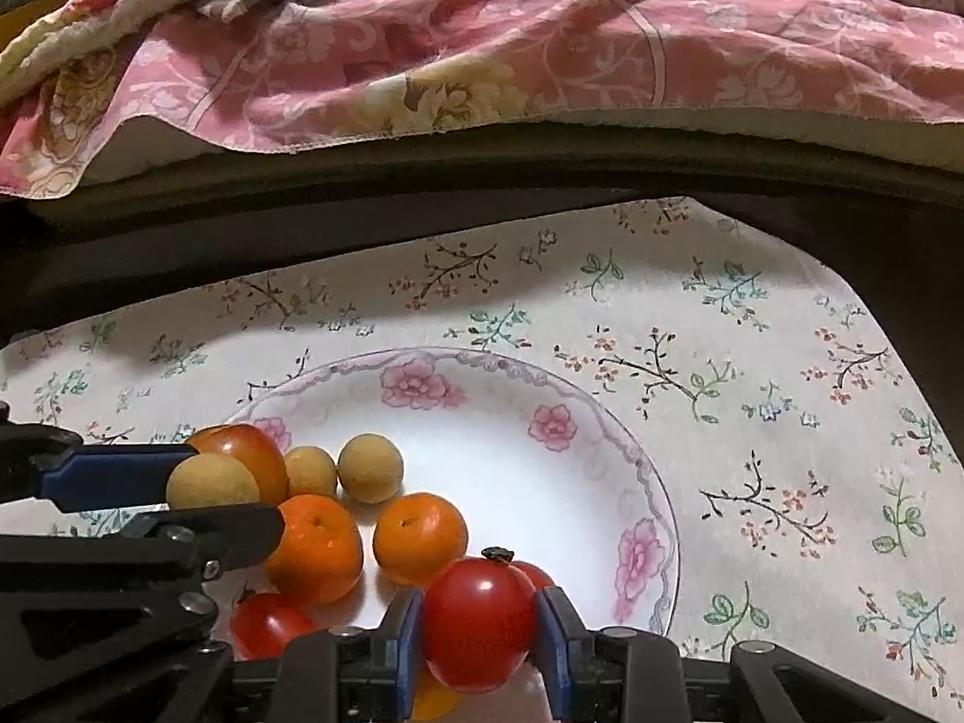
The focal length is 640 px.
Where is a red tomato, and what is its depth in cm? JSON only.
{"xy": [479, 617], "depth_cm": 13.3}
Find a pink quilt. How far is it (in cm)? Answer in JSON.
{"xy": [299, 60], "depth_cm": 27.7}
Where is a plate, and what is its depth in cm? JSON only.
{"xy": [541, 467], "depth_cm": 23.7}
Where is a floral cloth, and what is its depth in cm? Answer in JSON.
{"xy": [834, 533], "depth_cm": 21.6}
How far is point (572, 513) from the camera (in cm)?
22.3
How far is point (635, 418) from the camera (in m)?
0.265
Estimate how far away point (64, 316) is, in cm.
37.0
